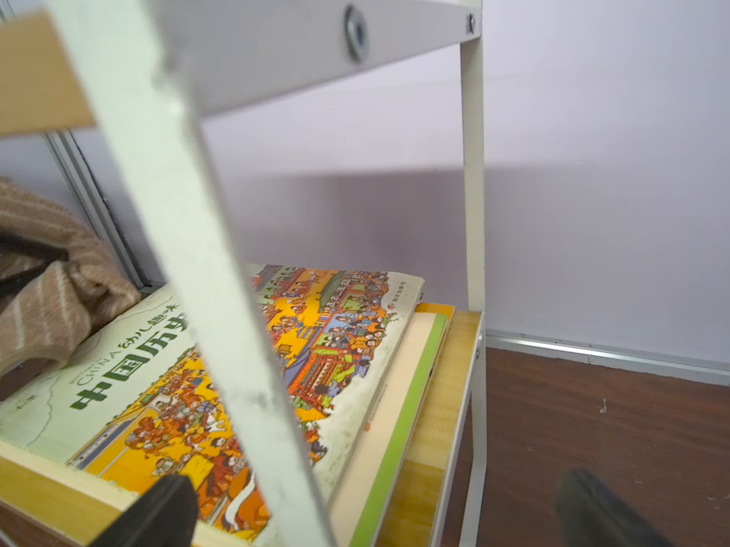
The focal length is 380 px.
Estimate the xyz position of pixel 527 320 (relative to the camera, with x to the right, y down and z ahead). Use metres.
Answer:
(0.202, 0.054, 0.480)

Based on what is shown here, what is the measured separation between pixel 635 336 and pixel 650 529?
0.442 meters

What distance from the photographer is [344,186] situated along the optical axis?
0.477m

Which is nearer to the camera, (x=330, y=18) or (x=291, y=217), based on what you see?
(x=330, y=18)

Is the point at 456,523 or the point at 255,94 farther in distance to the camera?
the point at 456,523

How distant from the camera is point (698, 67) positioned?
1.031ft

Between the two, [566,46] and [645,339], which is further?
[645,339]

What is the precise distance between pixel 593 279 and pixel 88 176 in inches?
31.77

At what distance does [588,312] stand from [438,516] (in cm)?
36.3

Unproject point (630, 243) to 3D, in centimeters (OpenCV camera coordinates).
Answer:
(27.1, -2.9, 39.5)

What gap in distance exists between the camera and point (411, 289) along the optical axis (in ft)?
0.922

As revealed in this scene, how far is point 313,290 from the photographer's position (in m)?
0.297

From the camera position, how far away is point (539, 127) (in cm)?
37.5

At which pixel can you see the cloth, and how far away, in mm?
(42,302), 255 mm

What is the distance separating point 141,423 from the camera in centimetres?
21.4

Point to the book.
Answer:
(216, 383)

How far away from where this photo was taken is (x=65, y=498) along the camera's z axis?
0.182 metres

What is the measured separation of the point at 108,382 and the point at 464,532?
293 mm

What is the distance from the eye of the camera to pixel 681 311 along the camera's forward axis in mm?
407
